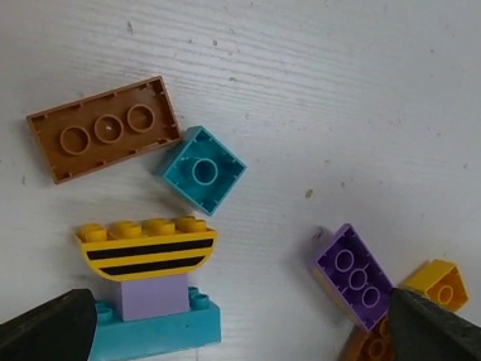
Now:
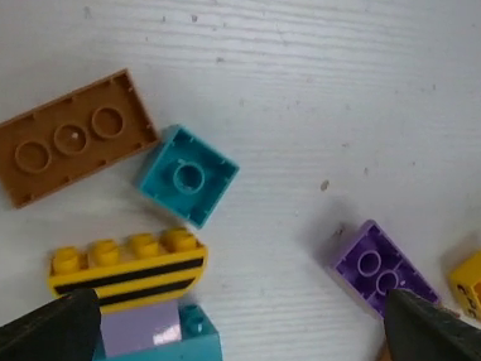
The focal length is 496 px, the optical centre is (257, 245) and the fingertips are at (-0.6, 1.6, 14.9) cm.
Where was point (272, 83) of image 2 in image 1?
[272, 103]
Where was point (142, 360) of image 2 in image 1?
[154, 326]
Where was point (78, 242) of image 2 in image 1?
[102, 221]
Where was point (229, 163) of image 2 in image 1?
[238, 162]
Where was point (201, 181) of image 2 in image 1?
[215, 175]
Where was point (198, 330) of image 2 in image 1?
[202, 304]
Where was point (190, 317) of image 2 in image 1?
[193, 294]
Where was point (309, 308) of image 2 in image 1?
[289, 299]
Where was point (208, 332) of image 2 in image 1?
[210, 307]
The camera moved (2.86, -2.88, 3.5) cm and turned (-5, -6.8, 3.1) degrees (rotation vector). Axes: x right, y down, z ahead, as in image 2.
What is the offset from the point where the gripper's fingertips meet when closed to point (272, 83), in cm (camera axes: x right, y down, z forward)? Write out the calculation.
In image 1: (272, 103)
Lens distortion: small
Corrected for the turn = (272, 103) rotated by (5, 6.8, -3.1) degrees = (324, 51)
Parallax in x = 324 − 272 = 52 px
Pixels from centre = 324 − 257 = 67 px
Depth = (focal length × move right − pixels from centre × move ahead) / parallax = (496 × 2.86 − 67 × 3.5) / 52 = (1418.56 − 234.5) / 52 = 1184.06 / 52 = 22.8 cm
Right of the camera = (x − centre x) × depth / focal length = (272 − 257) × 22.8 / 496 = 0.7 cm
Down from the camera = (y − centre y) × depth / focal length = (83 − 245) × 22.8 / 496 = -7.4 cm
Offset = (right, down, depth) − fingertips = (0.7, -7.4, 22.8) − (-0.6, 1.6, 14.9) = (1.3, -9.0, 7.9) cm
Between the fingers? no
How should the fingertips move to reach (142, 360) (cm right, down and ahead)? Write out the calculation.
In image 1: (154, 326)
Lens distortion: small
Corrected for the turn = (154, 326) rotated by (5, 6.8, -3.1) degrees = (218, 285)
Parallax in x = 218 − 142 = 76 px
Pixels from centre = 218 − 257 = -39 px
Depth = (focal length × move right − pixels from centre × move ahead) / parallax = (496 × 2.86 − (-39) × 3.5) / 76 = (1418.56 − (-136.5)) / 76 = 1555.06 / 76 = 20.5 cm
Right of the camera = (x − centre x) × depth / focal length = (142 − 257) × 20.5 / 496 = -4.8 cm
Down from the camera = (y − centre y) × depth / focal length = (360 − 245) × 20.5 / 496 = 4.8 cm
Offset = (right, down, depth) − fingertips = (-4.8, 4.8, 20.5) − (-0.6, 1.6, 14.9) = (-4.2, 3.2, 5.6) cm
Between the fingers? no
